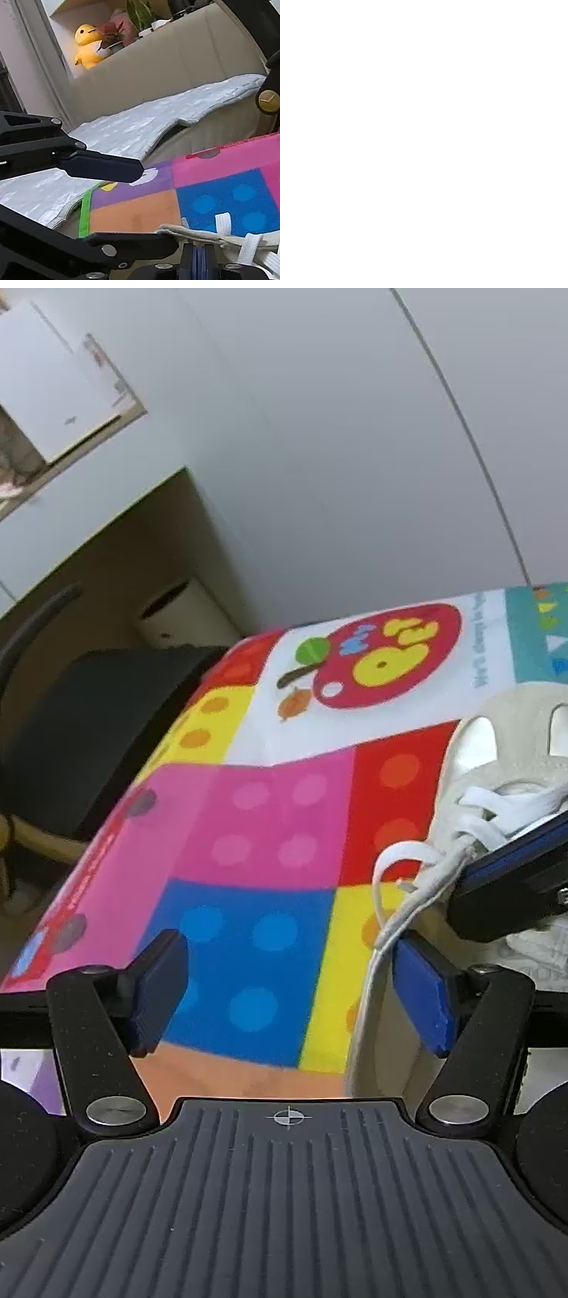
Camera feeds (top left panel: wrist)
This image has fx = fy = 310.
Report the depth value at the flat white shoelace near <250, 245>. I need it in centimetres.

14.2 centimetres

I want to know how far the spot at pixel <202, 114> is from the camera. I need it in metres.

0.885 metres

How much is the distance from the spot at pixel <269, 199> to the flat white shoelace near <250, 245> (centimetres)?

16.7 centimetres

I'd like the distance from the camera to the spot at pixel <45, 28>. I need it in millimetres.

2771 millimetres

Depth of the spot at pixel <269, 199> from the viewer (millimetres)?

291 millimetres

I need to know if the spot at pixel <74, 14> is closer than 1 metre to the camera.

no

